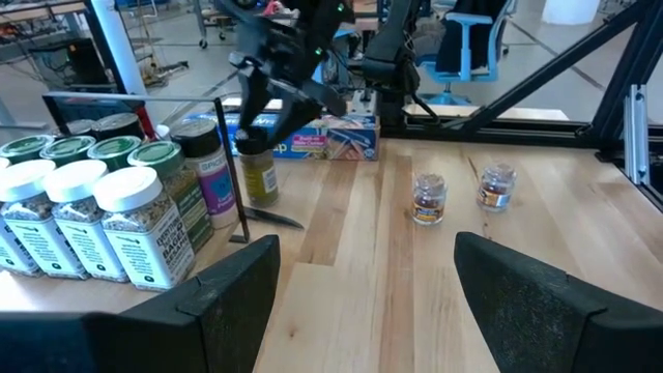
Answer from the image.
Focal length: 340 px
**Question:** Would the dark lid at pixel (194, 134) be in the half of this photo touching the neighbouring image if the neighbour went on the left?
**Answer:** Yes.

**Question:** To place a cup beside the dark-lidded spice jar at pixel (160, 154) on the side away from the white-lidded jar at pixel (26, 213), should it go right or left of the dark-lidded spice jar at pixel (160, 154) in the image?
**Answer:** Right.

**Question:** Want the dark-lidded spice jar at pixel (160, 154) farther from the image centre? Push it from which side, right or left?
**Answer:** Right.

**Question:** Suppose the dark lid was the goal and the gripper had been traveling to the right as the camera sees it. Has it overshot or stopped short?
**Answer:** Overshot.

**Question:** Viewing this photo on a small screen that starts at the top and scrolls down, which of the dark-lidded spice jar at pixel (160, 154) or the white-lidded jar at pixel (26, 213) comes into view first?
**Answer:** The dark-lidded spice jar.

